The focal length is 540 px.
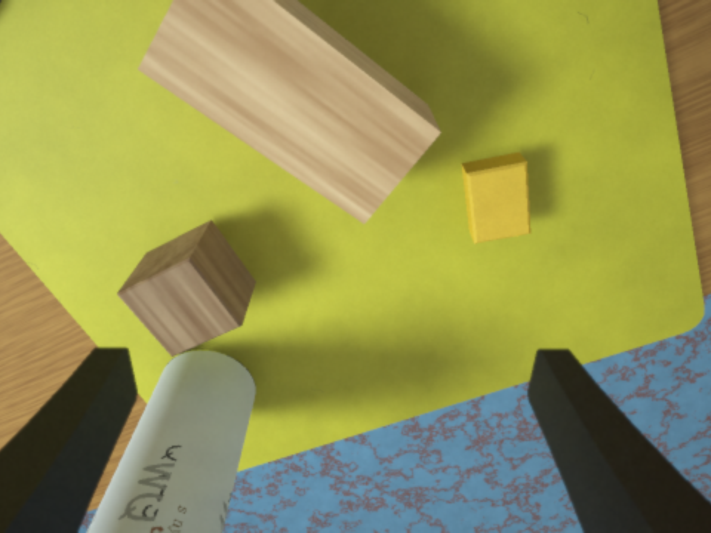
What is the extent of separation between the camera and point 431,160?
0.796 ft

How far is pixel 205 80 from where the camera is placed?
18.5 cm

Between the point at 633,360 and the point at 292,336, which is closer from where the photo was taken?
the point at 292,336

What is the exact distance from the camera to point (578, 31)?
0.708 ft

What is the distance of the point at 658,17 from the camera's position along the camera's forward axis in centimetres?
21.3

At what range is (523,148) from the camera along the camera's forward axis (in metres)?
0.240

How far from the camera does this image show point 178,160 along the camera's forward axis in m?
0.243

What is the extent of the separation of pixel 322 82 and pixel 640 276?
0.625 ft

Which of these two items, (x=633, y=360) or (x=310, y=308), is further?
(x=633, y=360)

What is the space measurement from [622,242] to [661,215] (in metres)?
0.020

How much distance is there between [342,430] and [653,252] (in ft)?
0.648

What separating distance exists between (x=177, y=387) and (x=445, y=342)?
0.142m

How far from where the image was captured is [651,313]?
11.15 inches

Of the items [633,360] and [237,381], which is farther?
[633,360]

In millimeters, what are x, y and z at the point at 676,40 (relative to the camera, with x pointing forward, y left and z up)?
(219, -130, 92)

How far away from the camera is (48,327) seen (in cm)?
29.3

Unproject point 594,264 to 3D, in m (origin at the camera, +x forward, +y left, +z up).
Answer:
(0.269, -0.119, 0.001)
